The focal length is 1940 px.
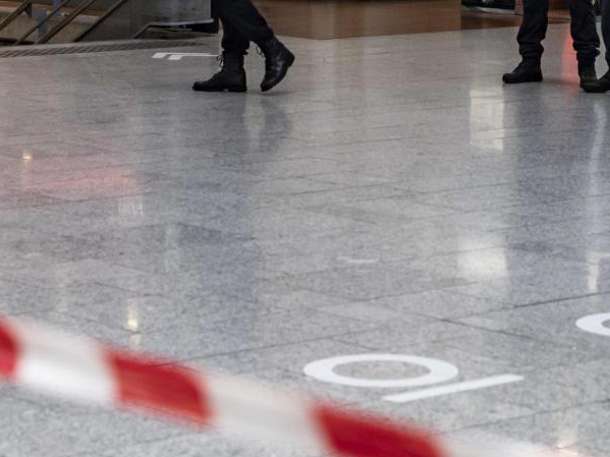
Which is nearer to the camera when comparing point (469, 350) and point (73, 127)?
point (469, 350)

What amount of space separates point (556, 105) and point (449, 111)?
2.22ft

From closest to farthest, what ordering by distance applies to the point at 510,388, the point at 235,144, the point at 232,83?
the point at 510,388 < the point at 235,144 < the point at 232,83

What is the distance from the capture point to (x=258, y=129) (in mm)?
9806

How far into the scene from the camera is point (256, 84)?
11.7 metres

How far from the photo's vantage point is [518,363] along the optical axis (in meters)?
5.32

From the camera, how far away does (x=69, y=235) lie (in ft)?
23.2

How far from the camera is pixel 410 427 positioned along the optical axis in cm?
473

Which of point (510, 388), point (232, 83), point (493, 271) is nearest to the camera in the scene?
point (510, 388)

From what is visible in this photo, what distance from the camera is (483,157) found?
8.98m

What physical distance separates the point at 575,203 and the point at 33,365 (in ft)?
10.3

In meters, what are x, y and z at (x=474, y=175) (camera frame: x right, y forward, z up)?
(0.74, 8.47, 0.23)

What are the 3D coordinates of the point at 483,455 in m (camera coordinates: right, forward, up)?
(0.41, 4.51, -0.52)

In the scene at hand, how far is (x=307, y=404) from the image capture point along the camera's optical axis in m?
4.93

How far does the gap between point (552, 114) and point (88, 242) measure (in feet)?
13.6

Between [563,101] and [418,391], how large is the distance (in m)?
6.22

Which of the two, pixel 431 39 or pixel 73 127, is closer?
pixel 73 127

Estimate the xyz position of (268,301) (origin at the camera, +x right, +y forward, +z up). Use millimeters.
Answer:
(-114, 6037, -228)

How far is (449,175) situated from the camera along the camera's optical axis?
27.8 feet

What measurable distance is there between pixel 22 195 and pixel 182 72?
4.49m

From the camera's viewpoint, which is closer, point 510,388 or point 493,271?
point 510,388

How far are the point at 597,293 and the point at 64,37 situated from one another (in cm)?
1011

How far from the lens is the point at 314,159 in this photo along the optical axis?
8.92 meters
